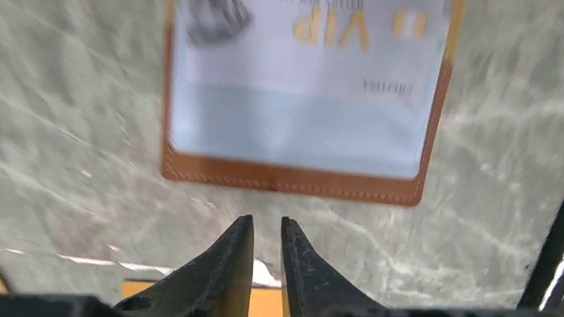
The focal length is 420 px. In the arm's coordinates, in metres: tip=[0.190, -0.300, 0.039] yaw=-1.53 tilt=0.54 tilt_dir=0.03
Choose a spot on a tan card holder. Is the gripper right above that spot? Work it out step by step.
Tan card holder: at (192, 168)
Where the gripper would land: (269, 194)
Error right in the picture ≈ -0.032 m
Error up in the picture ≈ 0.011 m
Picture right, in the arm's axes = (cos(yaw), sin(yaw)) = (cos(-1.53), sin(-1.53)) = (0.041, -0.999)
Picture up, in the arm's axes = (-sin(yaw), cos(yaw)) = (0.999, 0.041)
Move = error right × picture right + error up × picture up = -0.032 × (0.041, -0.999) + 0.011 × (0.999, 0.041) = (0.010, 0.032) m
Goal = tip + move = (0.190, -0.300) + (0.010, 0.032) = (0.200, -0.268) m
Distance to move = √(0.010² + 0.032²) = 0.034 m
Lined up (within 0.02 m)? 0.034 ≥ 0.02, so no
